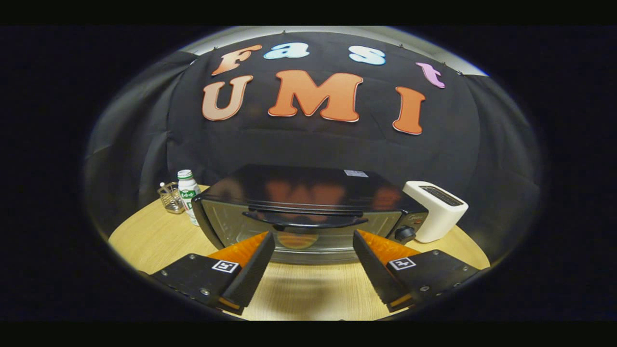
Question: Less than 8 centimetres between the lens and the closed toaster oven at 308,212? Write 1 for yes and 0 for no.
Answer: 0

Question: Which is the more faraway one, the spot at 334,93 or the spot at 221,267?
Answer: the spot at 334,93

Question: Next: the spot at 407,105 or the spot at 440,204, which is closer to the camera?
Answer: the spot at 440,204

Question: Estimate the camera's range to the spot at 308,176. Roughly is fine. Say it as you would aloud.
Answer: thirty-two centimetres

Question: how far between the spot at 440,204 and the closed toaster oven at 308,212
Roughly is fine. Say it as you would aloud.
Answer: thirty-two centimetres

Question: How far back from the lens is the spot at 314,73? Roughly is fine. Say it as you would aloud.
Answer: forty-four centimetres

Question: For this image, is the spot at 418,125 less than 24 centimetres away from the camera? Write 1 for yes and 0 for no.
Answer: 0

